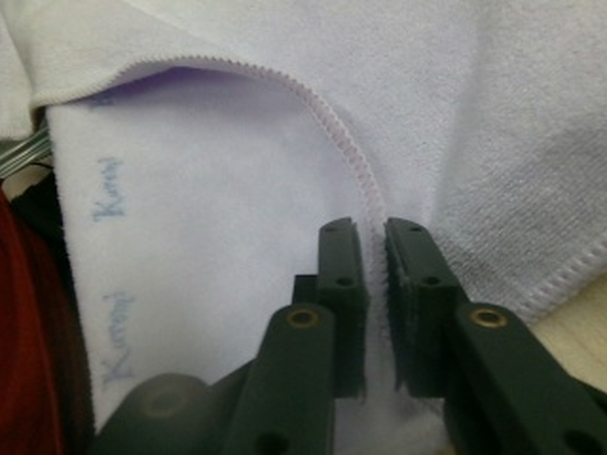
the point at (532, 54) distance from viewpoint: 11.2 cm.
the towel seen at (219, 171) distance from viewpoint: 14.7 cm.
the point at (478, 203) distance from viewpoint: 10.4 cm.
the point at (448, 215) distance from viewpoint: 11.0 cm.
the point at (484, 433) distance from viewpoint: 6.0 cm.
